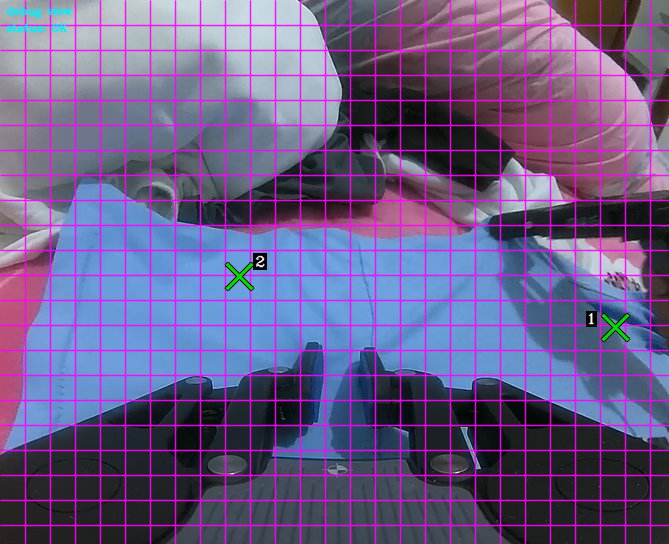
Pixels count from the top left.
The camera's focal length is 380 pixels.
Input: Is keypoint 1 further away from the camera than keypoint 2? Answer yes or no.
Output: yes
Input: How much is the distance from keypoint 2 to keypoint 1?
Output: ~28.2 cm
